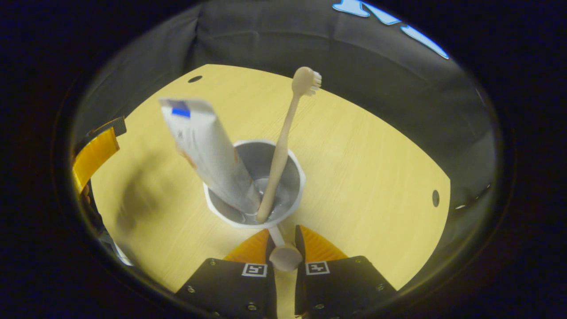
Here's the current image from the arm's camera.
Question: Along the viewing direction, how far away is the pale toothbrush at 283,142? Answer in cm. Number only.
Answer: 11.2

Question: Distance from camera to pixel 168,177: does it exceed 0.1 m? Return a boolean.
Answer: true

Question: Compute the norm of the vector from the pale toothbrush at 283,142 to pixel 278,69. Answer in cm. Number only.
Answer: 53.9

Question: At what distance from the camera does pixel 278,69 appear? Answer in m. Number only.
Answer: 0.457

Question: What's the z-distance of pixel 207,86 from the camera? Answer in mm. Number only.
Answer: 321

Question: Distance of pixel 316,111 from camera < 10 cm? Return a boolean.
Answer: false

